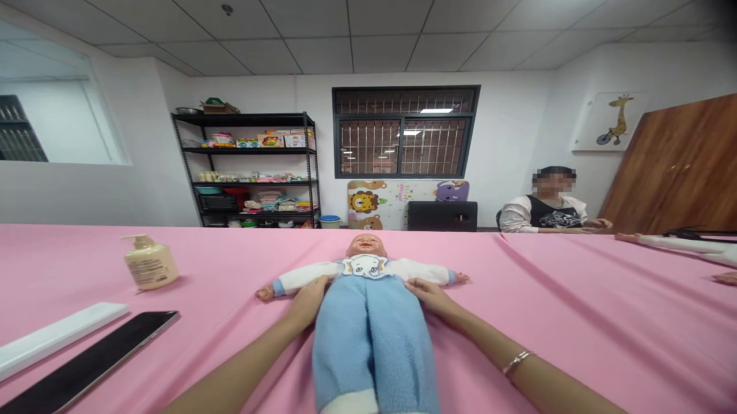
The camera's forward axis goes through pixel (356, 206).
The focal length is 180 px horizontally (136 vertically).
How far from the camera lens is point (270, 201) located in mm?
2438

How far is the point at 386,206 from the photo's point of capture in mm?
2422

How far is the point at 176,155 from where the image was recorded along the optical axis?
83.04 inches

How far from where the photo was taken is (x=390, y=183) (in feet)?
7.803

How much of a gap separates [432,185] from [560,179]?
4.419ft

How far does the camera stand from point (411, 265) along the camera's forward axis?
18.20 inches

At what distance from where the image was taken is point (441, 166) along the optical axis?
267.2 centimetres

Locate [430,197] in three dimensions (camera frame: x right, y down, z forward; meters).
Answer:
(1.014, -0.167, 2.508)

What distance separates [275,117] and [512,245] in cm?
232.2

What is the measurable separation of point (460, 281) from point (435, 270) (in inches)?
3.32

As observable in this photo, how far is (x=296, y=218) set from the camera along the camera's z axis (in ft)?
7.800

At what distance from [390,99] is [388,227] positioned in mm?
2136

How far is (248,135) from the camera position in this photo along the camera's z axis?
7.254 feet

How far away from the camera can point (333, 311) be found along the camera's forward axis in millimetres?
297

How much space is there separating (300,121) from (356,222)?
5.405 feet

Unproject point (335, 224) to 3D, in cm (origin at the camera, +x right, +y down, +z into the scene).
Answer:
(-28.0, 31.2, 243.6)

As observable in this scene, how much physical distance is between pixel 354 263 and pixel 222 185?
2.665 m

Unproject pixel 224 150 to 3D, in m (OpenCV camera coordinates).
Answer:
(-1.635, -0.927, 2.287)
